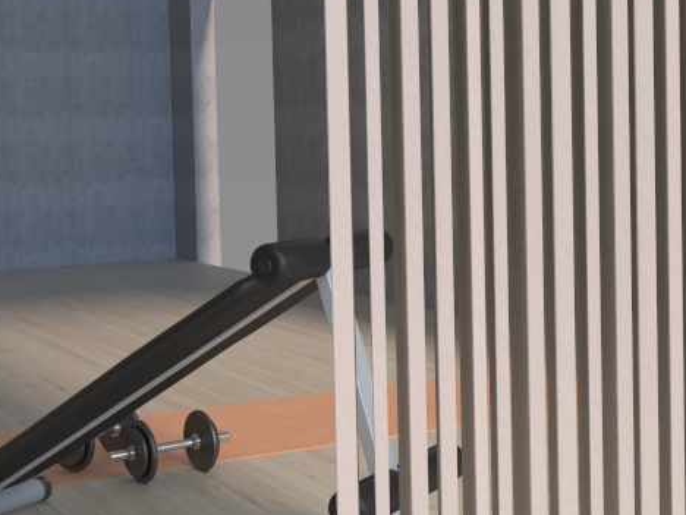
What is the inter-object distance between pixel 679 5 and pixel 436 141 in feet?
0.97

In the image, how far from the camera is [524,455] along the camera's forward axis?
1.11 metres

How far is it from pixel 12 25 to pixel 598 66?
897 cm

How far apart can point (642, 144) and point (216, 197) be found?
8.91m

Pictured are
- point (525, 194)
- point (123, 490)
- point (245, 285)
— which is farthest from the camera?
point (123, 490)

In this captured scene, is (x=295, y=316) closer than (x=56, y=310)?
Yes

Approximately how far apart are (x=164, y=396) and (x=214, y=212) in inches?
205

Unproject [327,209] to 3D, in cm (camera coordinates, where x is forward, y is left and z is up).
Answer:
(796, 10, 30)

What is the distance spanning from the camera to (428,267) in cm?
698

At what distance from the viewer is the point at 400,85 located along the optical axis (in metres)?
1.01

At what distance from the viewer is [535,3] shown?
3.45ft

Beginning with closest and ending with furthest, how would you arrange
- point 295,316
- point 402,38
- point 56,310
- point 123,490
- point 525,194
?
point 402,38 < point 525,194 < point 123,490 < point 295,316 < point 56,310

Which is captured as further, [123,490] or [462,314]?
[123,490]

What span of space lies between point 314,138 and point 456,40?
7.01 m

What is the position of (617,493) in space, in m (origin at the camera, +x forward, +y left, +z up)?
(1.14, -0.24, -0.20)

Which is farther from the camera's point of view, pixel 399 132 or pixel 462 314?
pixel 462 314

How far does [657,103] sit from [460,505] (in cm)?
233

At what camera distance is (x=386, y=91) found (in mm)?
7242

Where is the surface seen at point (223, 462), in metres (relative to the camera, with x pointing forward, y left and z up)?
(3.83, 0.35, -0.60)

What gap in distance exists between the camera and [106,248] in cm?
1002

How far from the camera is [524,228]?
3.53ft

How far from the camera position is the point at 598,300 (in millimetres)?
1105

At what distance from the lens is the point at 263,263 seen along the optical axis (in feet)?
8.07
